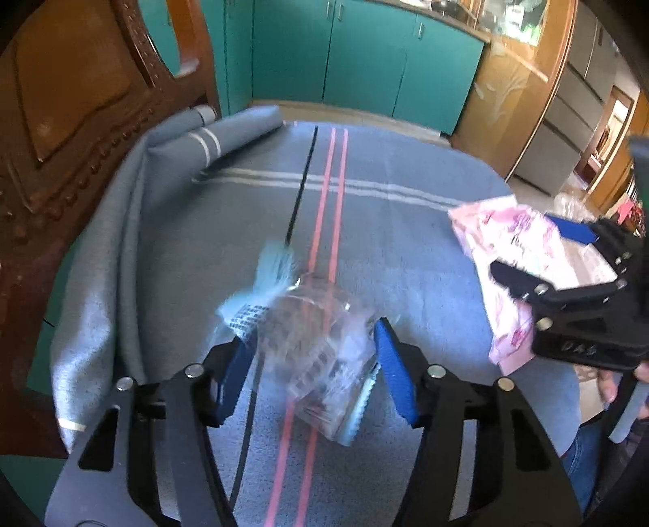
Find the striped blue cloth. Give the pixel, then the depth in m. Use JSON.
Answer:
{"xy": [170, 251], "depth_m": 0.162}

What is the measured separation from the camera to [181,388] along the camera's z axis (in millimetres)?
62

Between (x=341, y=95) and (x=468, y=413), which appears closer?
(x=468, y=413)

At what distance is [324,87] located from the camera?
45.68 inches

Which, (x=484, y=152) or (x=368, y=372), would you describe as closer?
(x=368, y=372)

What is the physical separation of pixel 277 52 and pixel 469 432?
5.067 ft

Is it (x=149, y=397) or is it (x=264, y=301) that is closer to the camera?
(x=149, y=397)

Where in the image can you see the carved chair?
(61,121)

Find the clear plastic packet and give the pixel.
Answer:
(312, 345)

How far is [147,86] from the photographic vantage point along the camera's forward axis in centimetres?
13.2

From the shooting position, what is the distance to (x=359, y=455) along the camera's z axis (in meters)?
0.100

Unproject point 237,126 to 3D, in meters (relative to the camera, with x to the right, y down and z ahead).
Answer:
(-0.073, -0.128, 0.205)

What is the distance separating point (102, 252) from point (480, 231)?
25.1 centimetres

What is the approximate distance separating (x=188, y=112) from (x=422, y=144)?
0.268m

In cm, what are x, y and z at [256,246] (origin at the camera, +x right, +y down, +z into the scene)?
(-4.1, -1.0, 17.2)

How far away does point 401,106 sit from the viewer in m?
1.195

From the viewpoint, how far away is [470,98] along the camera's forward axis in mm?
1023

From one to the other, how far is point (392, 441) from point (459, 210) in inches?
7.01

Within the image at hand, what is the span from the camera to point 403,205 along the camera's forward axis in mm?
208

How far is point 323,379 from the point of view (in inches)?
4.60
